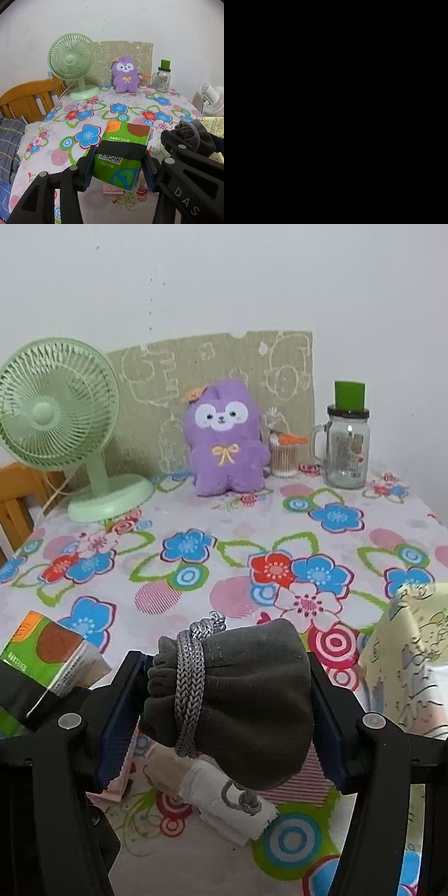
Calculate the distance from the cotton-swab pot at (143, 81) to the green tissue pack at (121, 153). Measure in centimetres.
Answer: 55.1
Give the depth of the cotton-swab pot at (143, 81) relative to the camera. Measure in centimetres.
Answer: 56.9
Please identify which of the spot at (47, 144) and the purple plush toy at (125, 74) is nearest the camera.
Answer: spot at (47, 144)
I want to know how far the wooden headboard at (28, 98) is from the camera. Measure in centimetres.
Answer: 63.5
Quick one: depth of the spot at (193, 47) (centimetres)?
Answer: 48.2
